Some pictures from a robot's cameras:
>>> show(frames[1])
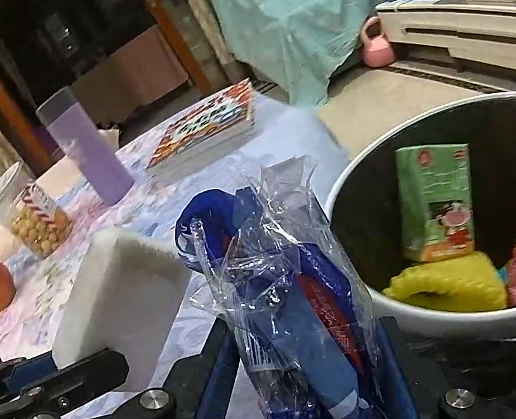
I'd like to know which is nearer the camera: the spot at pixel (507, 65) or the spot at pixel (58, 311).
The spot at pixel (58, 311)

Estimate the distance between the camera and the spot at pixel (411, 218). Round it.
Around 0.28 metres

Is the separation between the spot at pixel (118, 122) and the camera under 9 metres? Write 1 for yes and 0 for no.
1

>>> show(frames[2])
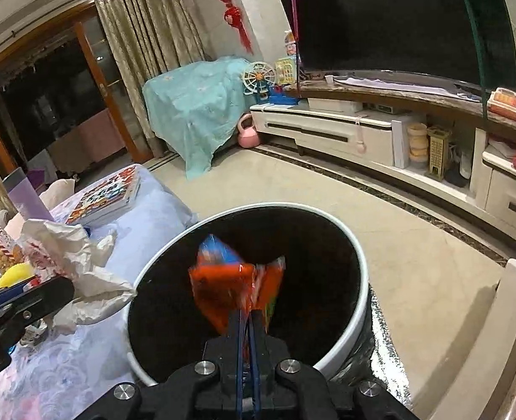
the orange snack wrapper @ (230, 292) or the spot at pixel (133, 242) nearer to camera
The orange snack wrapper @ (230, 292)

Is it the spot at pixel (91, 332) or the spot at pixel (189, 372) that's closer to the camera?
The spot at pixel (189, 372)

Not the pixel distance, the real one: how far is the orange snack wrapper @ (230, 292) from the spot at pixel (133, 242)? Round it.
Around 0.26 metres

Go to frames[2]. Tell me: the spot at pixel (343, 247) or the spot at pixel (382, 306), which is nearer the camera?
The spot at pixel (343, 247)

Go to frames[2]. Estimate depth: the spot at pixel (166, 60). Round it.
Around 2.29 metres

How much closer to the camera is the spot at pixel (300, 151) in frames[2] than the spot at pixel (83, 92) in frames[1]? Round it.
1.88 metres

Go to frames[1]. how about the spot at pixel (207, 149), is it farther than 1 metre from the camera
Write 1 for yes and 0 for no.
0

